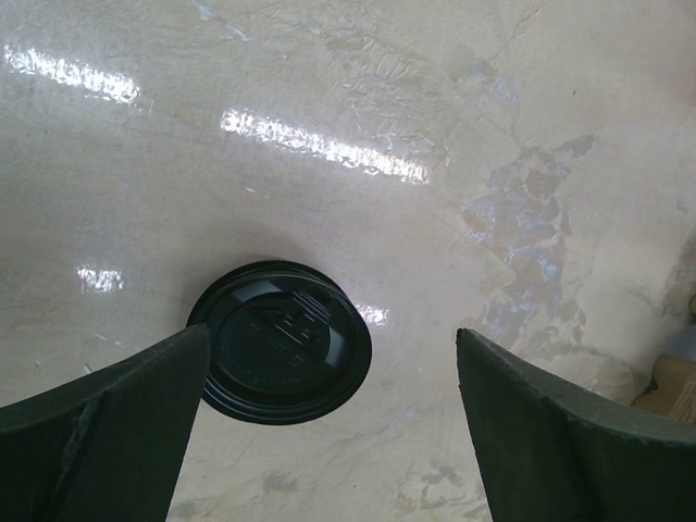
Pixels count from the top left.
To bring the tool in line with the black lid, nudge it left.
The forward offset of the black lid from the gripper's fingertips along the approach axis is 39 millimeters.
